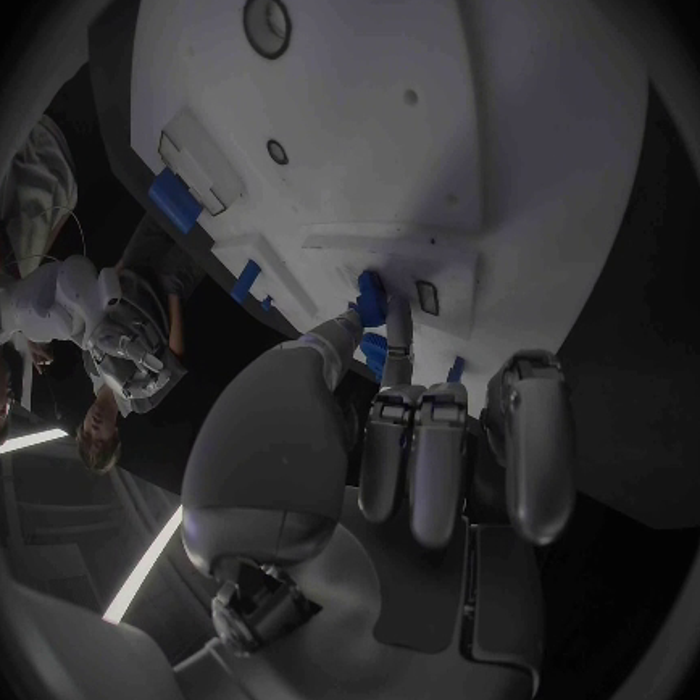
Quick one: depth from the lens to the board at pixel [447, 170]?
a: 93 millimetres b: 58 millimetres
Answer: b
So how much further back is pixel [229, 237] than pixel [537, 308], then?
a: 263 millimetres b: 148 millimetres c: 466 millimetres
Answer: b
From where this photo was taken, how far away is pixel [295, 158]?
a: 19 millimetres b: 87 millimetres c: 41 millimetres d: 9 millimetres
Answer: b
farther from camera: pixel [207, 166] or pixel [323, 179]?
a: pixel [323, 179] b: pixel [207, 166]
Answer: b
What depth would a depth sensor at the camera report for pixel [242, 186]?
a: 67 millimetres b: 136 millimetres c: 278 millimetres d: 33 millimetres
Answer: b
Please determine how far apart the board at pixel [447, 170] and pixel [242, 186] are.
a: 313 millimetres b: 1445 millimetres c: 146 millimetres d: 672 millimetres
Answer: c
